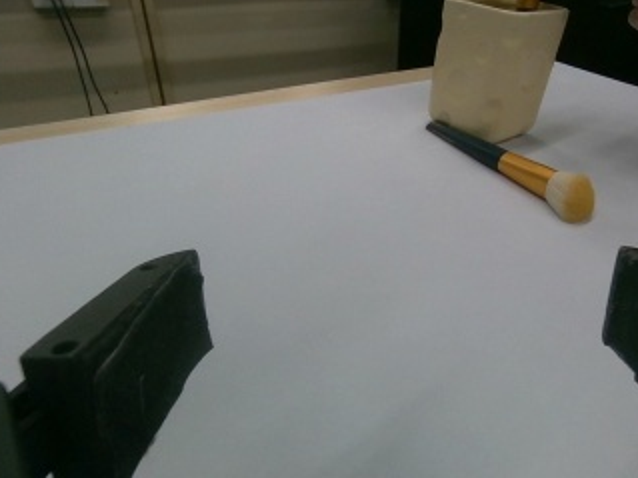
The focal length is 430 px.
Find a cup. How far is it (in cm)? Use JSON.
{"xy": [499, 41], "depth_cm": 32.6}
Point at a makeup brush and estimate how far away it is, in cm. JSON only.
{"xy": [563, 187], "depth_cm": 29.0}
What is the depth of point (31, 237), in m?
0.242
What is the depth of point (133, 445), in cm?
6.8
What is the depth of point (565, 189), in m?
0.288
